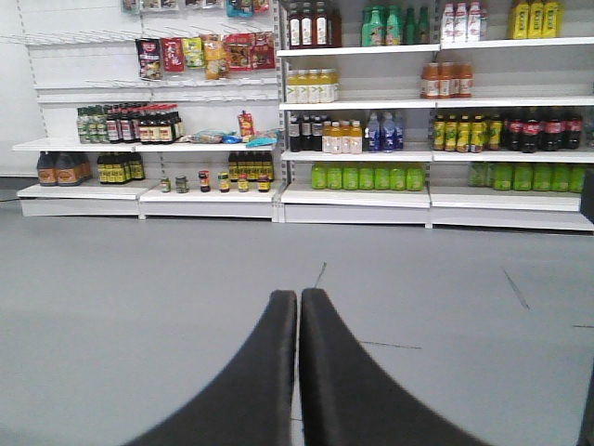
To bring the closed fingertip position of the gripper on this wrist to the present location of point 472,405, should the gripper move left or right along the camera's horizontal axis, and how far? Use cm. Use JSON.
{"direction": "right", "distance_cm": 51.4}

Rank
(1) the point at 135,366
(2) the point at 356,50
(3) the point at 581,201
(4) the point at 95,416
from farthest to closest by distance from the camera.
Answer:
(2) the point at 356,50
(1) the point at 135,366
(4) the point at 95,416
(3) the point at 581,201

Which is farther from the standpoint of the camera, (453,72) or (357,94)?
(357,94)

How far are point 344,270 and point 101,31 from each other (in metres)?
2.219

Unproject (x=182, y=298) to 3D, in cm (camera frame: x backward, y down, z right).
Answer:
(-198.4, 38.2, -49.0)

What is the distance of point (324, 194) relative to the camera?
2804mm

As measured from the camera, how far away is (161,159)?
10.558 feet

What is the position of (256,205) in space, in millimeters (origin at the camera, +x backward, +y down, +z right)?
(-2799, -25, -242)

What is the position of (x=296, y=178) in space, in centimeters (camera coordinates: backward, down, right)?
(-309.0, -20.9, 0.1)

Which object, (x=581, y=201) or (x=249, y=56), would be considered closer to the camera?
(x=581, y=201)

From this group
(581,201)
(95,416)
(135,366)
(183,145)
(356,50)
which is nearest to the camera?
(581,201)

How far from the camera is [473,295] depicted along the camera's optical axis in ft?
6.345

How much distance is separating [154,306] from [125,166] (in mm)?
1533

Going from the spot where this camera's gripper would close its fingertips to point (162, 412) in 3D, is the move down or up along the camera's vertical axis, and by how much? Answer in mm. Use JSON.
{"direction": "down", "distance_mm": 566}

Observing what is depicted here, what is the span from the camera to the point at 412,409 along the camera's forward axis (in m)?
0.069

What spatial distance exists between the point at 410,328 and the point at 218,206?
1514 millimetres

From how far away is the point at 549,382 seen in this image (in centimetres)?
143.2

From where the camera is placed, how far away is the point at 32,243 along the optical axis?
264.8 centimetres

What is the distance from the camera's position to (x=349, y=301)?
75.27 inches

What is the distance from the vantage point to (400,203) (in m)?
2.619

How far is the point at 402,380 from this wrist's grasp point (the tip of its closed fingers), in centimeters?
147.0

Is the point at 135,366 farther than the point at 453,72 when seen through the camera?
No

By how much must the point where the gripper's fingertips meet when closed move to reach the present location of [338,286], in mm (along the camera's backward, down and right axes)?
(-1920, 311, 186)

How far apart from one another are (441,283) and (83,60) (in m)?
2.660

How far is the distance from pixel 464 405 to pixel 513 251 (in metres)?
1.185

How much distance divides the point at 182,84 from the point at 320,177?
3.593ft

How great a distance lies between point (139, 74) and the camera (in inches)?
119.67
